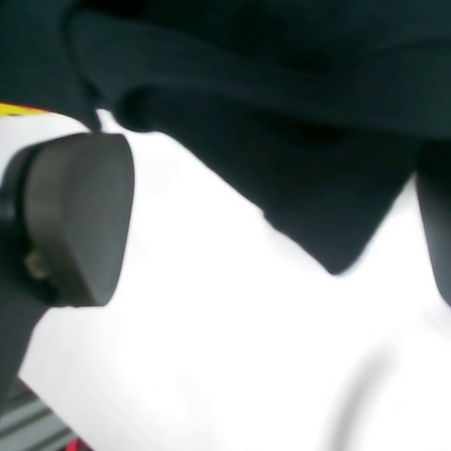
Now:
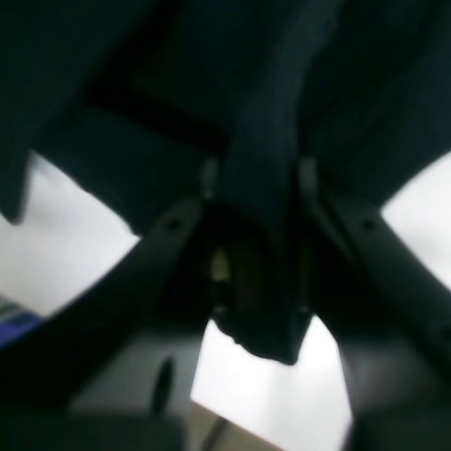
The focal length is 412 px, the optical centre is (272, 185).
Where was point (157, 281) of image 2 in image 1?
on the gripper
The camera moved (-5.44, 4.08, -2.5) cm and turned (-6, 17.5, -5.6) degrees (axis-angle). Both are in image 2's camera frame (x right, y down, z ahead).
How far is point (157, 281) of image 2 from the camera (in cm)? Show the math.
Same point in image 1: it moves with the camera, so can't triangulate
Depth ≈ 6.9 cm
